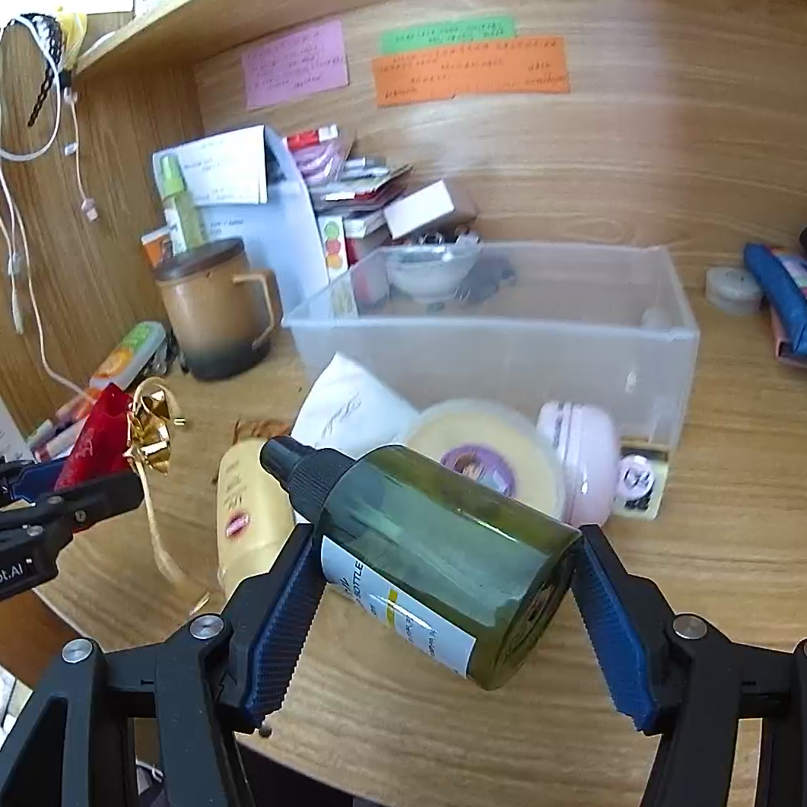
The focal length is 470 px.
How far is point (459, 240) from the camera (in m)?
0.460
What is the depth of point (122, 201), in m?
0.406
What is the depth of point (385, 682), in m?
0.170
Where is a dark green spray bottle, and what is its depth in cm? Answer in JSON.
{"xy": [445, 559], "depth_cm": 9.3}
